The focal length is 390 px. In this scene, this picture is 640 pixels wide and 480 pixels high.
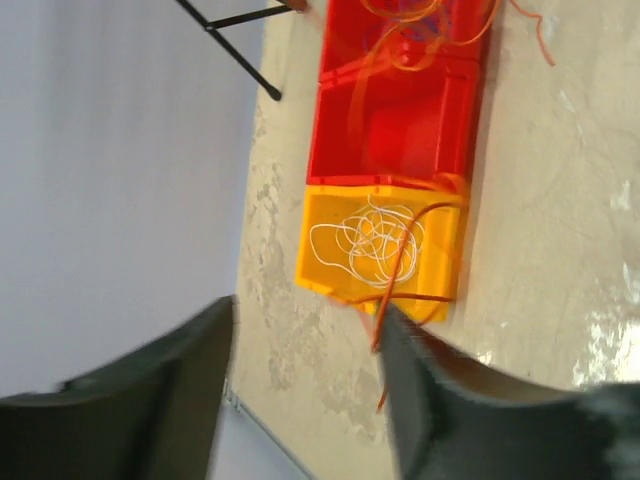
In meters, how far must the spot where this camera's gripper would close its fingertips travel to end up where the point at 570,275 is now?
0.25

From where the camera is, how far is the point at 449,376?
7.8 cm

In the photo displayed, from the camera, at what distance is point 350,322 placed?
50.7 centimetres

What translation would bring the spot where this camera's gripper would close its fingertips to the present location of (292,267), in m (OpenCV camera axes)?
(-0.046, 0.014, 0.477)

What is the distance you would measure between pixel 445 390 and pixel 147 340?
2.572 feet

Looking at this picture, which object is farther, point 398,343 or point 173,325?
point 173,325

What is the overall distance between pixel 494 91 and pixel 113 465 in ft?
1.31

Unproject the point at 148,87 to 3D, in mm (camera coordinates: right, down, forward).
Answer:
(-322, -282, 699)

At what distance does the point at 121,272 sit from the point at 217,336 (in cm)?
67.8

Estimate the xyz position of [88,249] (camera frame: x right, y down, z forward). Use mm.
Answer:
(-415, 11, 673)

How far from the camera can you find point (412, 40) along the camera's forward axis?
35.0 centimetres

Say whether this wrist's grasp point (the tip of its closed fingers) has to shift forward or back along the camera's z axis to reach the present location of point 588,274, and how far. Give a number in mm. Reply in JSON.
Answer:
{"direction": "forward", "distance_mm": 145}

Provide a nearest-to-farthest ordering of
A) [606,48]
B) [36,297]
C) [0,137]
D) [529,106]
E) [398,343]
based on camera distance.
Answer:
[398,343] < [606,48] < [529,106] < [0,137] < [36,297]

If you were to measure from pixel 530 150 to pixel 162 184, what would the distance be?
626 millimetres

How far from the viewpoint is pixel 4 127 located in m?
0.59

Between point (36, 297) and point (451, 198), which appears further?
point (36, 297)

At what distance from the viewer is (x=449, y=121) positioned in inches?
13.87

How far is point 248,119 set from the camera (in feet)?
2.61

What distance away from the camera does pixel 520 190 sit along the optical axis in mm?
339

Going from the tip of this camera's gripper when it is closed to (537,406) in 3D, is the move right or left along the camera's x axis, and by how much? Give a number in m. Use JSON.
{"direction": "right", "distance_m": 0.031}

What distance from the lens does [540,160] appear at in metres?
0.33

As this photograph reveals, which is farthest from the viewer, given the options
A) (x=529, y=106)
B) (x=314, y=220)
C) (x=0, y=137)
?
(x=0, y=137)

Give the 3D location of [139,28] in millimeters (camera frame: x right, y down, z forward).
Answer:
(-331, -380, 681)

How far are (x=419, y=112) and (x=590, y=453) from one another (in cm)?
43.3

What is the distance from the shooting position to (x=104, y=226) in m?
0.68

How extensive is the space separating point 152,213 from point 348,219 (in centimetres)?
42.9

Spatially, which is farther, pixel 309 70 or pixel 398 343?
pixel 309 70
